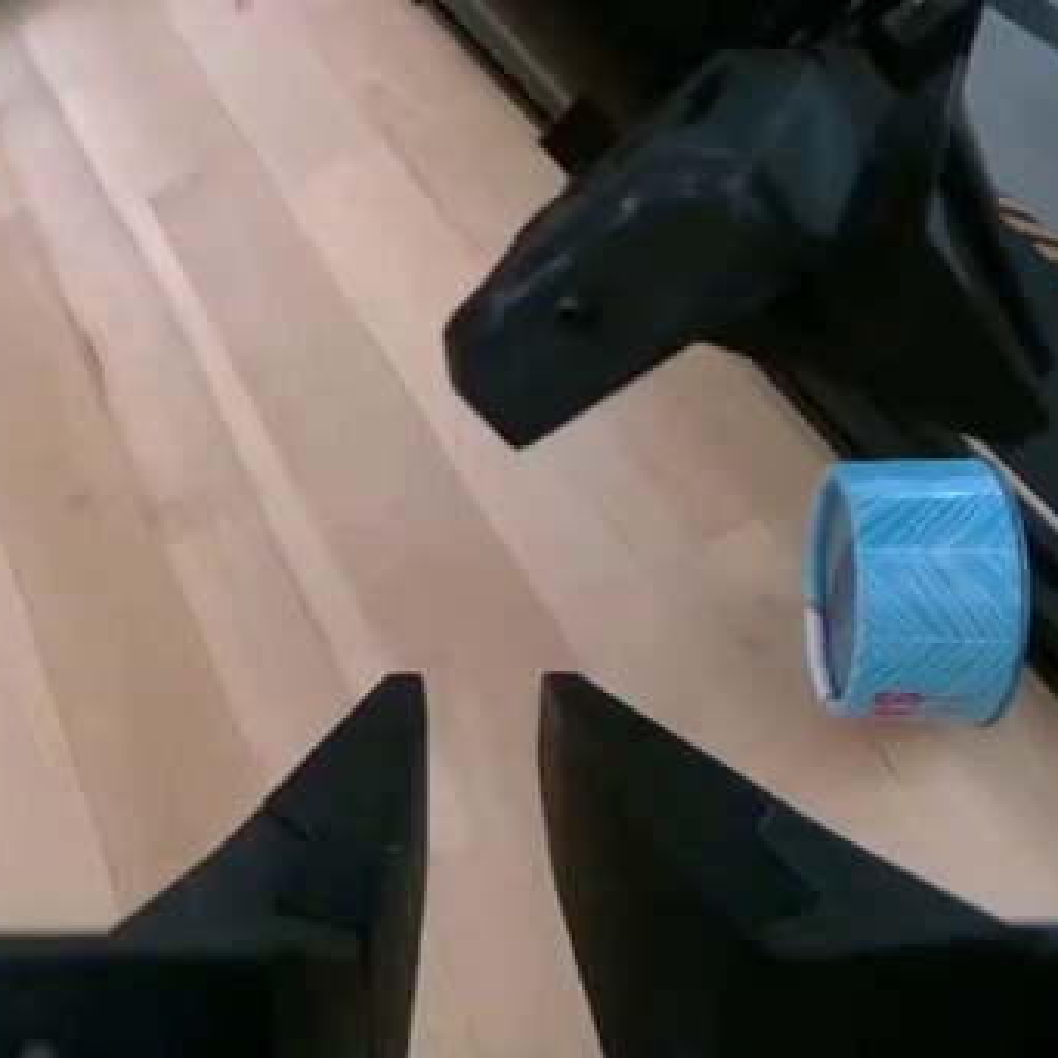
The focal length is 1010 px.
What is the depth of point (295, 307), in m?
0.363
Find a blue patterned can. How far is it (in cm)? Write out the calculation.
Location: (920, 589)
Edge pixels: (918, 459), (918, 719)
Size in pixels = 719 - 459 = 260 px
Actual size ≈ 5.9 cm
Distance from the camera = focal length * actual size / size in pixels = 1010 * 5.9 / 260 = 22.9 cm
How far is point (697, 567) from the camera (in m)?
0.288
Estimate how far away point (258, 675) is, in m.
0.295
